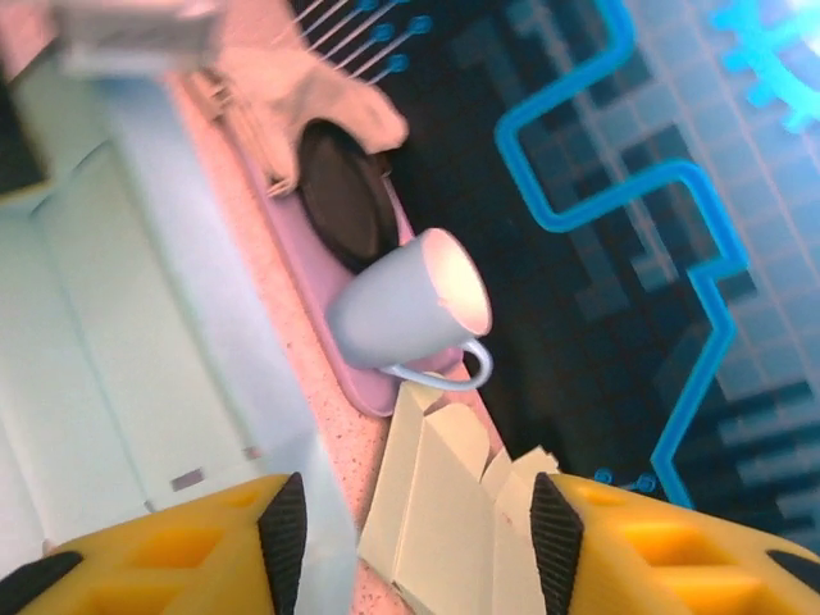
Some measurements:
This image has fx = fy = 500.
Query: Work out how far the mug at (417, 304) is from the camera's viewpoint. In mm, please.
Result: about 331 millimeters
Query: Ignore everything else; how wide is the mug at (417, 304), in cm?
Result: about 11.5 centimeters
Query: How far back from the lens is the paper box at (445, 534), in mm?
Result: about 391 millimeters
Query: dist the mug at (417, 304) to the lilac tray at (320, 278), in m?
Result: about 0.104 meters
